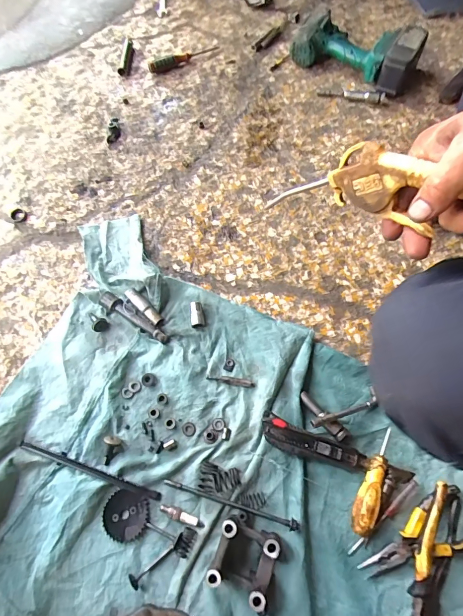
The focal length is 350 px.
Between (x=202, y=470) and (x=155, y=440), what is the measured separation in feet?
0.262

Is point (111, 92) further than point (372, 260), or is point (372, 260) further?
point (111, 92)

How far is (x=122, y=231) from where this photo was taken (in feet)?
2.052

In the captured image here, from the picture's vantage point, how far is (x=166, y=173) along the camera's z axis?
67.5 cm

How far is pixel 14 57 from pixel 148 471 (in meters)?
0.941

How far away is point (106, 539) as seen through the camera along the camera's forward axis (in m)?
0.462

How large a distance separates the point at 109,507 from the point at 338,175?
49.3cm

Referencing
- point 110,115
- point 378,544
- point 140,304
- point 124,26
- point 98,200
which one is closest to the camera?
point 378,544

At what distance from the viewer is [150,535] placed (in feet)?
1.513

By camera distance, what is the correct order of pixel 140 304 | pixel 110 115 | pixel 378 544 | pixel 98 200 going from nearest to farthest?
pixel 378 544, pixel 140 304, pixel 98 200, pixel 110 115

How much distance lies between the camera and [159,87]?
75.4cm

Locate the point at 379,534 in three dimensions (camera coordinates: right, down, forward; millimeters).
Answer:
(188, 289, 444)

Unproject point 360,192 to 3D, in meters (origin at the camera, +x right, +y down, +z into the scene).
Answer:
(0.109, -0.098, 0.297)

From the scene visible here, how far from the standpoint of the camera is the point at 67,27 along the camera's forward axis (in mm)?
866

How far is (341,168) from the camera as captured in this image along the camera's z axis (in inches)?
11.86

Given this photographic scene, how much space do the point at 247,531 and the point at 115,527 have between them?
177 mm

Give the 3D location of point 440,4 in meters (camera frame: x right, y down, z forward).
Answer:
(0.467, -0.681, 0.783)

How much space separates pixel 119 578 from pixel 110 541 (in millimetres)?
43

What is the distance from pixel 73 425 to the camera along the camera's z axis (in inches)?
20.20

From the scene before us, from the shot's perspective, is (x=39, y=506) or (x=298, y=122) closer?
(x=39, y=506)

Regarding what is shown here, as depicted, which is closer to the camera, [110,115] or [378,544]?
[378,544]

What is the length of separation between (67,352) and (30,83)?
64.3 centimetres

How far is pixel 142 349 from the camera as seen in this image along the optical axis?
546 mm
